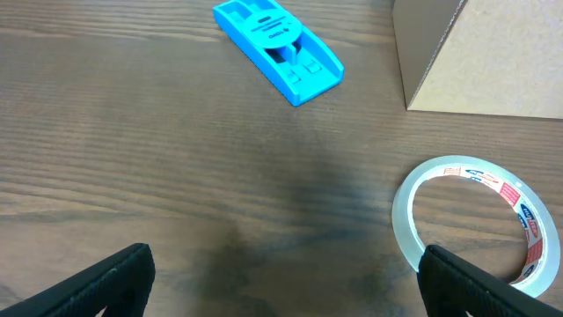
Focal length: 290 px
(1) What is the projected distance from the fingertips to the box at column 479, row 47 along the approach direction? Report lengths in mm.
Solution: Estimated 115 mm.
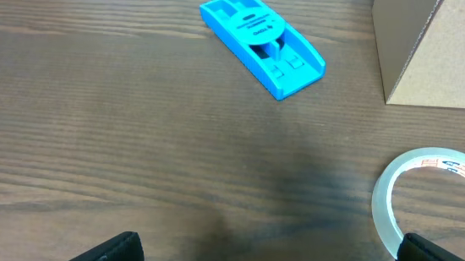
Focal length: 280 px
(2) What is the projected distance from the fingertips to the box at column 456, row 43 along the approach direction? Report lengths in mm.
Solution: Estimated 115 mm.
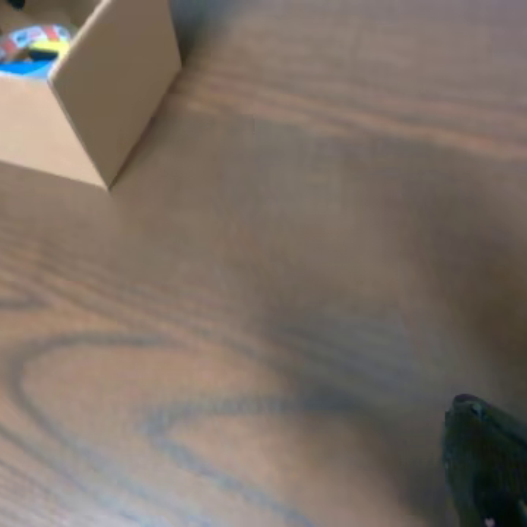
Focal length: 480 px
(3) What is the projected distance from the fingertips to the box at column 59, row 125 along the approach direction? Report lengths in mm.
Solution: Estimated 224 mm.
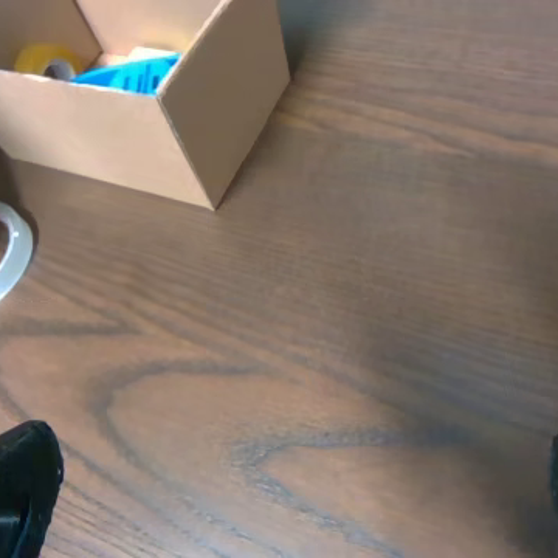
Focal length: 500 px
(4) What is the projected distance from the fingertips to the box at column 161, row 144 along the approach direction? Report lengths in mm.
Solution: Estimated 227 mm.
